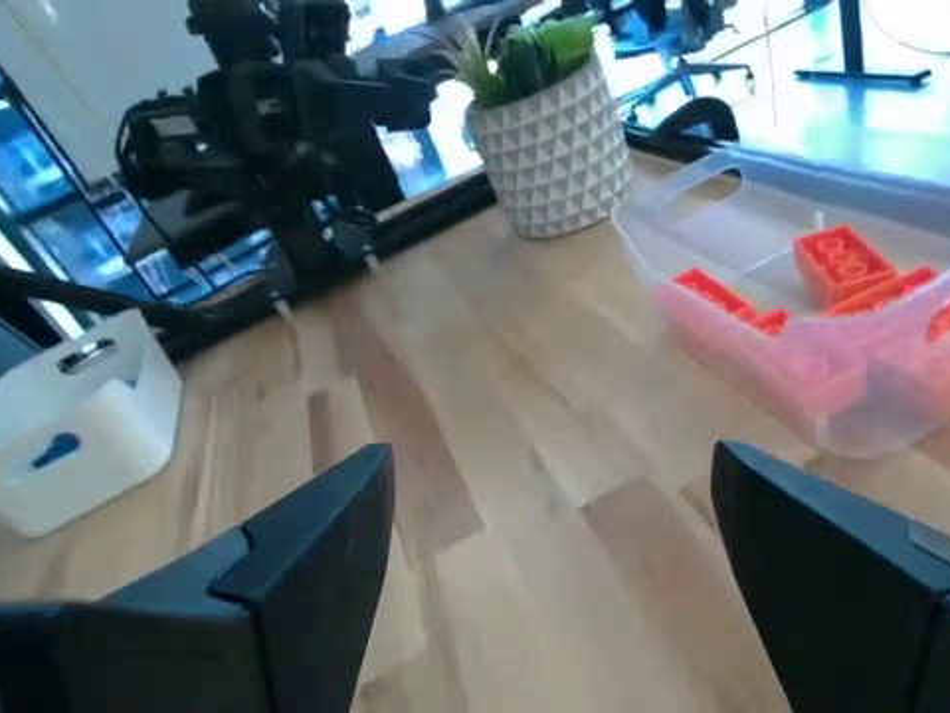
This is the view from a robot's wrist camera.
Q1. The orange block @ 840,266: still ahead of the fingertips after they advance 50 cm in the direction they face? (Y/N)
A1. N

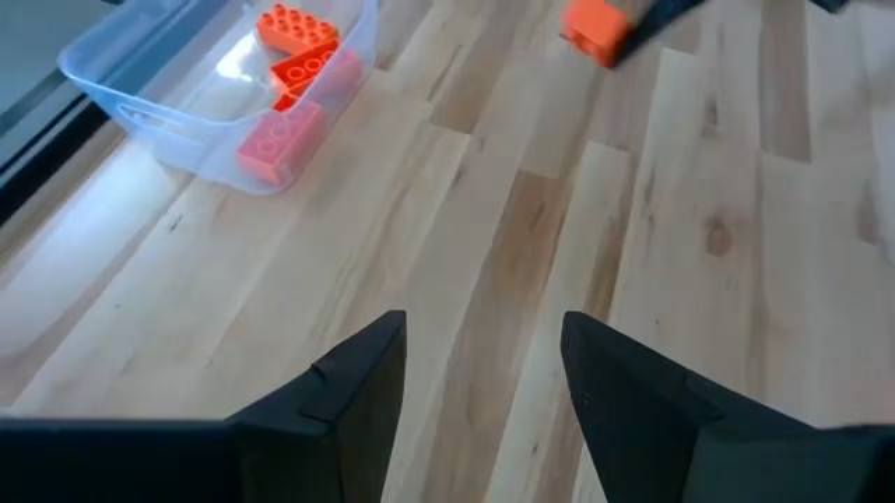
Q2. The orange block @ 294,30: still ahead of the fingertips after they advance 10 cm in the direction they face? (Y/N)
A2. Y

